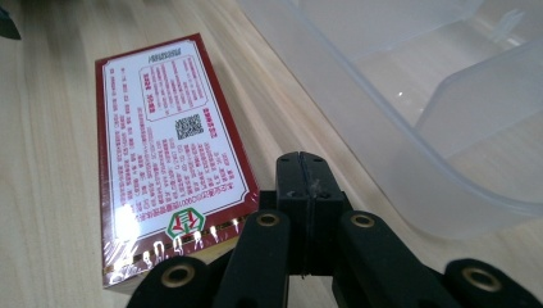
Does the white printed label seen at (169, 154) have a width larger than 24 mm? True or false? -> True.
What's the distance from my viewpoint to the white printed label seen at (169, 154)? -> 115 mm.
